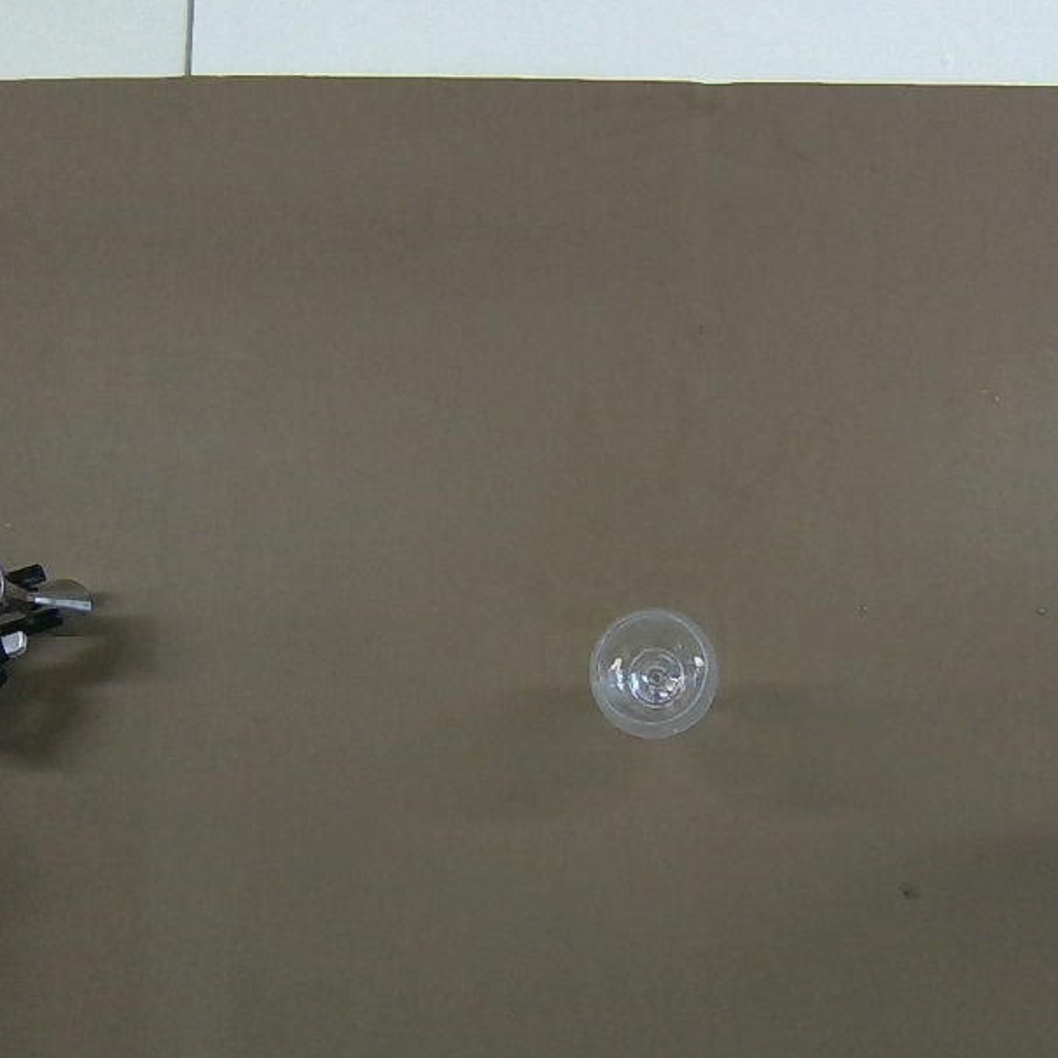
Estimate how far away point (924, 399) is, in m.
0.875
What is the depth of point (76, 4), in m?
0.910
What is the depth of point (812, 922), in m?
0.830
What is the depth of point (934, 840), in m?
0.839
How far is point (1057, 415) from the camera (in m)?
0.872
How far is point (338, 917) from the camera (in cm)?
83.5
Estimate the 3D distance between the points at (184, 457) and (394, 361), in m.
0.166
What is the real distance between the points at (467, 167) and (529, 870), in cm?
51.7
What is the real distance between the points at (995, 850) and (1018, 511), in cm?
24.2
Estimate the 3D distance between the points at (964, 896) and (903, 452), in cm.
32.0
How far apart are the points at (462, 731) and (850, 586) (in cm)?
29.5
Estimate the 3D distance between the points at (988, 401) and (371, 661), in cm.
48.5
